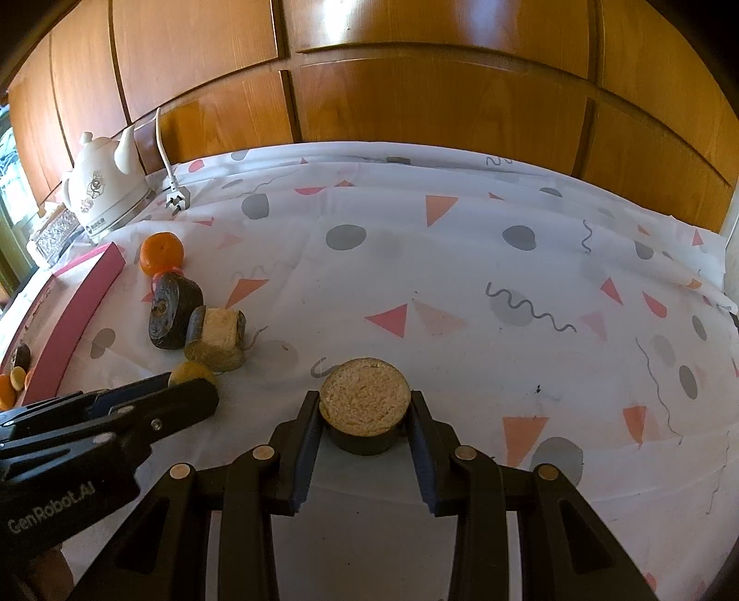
How much more depth does the point at (295, 158) have than the point at (362, 521), in inches?
The depth gap between the point at (362, 521) and the farther point at (295, 158) is 9.3 inches.
How much more depth does the point at (245, 321) have than the point at (435, 499), in inches?
The depth gap between the point at (435, 499) and the farther point at (245, 321) is 3.5 inches.
How much more depth does the point at (238, 266) have than the point at (478, 352), in inches?
The depth gap between the point at (478, 352) and the farther point at (238, 266) is 2.2 inches.
Kindly provide the distance between the point at (435, 499) and the point at (238, 266). In inches, please.
The straight-line distance between the point at (435, 499) and the point at (238, 266) is 7.8 inches.
What's the 3D distance the point at (362, 521) to the point at (255, 254), in inches?
The point at (362, 521) and the point at (255, 254) sit about 7.6 inches from each other.
what is distance of the point at (255, 254) to the camera
In inches, please.
From where the picture was taken, the point at (255, 254) is about 8.1 inches away.
Estimate how far the point at (245, 321) lies from the point at (478, 352) in the physical scene. In inches, please.
In the real scene, the point at (478, 352) and the point at (245, 321) are separated by 5.1 inches, point to point.
